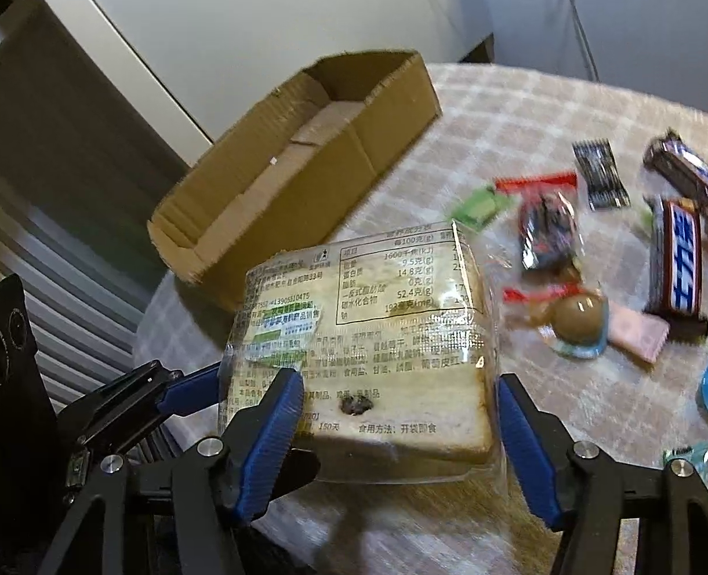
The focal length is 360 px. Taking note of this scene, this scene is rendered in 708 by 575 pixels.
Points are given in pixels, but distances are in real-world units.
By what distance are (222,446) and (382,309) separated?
69 mm

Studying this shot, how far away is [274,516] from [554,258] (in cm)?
20.9

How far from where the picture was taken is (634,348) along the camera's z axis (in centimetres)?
12.7

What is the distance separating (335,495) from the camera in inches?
6.51

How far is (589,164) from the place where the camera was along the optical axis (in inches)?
7.21

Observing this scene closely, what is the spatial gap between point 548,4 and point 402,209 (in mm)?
615

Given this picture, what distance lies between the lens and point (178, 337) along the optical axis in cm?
29.7

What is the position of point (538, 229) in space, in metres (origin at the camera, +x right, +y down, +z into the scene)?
(0.093, -0.030, 0.162)

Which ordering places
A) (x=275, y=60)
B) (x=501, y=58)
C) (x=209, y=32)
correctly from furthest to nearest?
(x=501, y=58)
(x=275, y=60)
(x=209, y=32)

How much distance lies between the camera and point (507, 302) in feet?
0.585

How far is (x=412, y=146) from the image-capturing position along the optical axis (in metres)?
0.280

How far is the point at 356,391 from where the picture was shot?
0.371 feet

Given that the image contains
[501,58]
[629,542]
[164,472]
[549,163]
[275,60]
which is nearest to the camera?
[164,472]

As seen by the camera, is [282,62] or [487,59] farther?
[487,59]

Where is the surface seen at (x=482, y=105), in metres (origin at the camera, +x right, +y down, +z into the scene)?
(0.109, -0.161, 0.270)

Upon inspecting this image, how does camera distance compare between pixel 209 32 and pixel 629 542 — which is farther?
pixel 209 32

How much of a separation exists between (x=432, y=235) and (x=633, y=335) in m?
0.111

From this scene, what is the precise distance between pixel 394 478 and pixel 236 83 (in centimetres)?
42.2

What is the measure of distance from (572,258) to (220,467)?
172 mm

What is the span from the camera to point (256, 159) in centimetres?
36.0

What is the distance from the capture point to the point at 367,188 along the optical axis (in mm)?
269

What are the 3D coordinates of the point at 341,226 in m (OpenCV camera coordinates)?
(-0.010, -0.045, 0.265)

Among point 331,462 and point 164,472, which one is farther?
point 331,462
